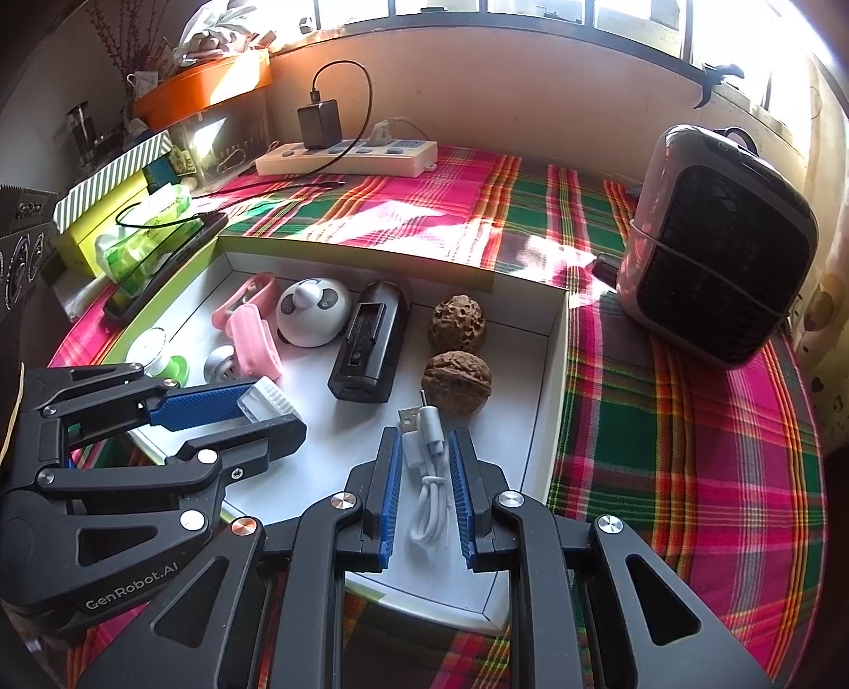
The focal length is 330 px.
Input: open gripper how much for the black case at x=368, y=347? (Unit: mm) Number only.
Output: 28
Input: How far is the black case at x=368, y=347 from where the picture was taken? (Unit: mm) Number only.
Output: 145
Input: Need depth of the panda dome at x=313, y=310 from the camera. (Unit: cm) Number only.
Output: 16.6
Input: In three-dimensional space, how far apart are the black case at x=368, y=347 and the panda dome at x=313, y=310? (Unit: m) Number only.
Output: 0.044
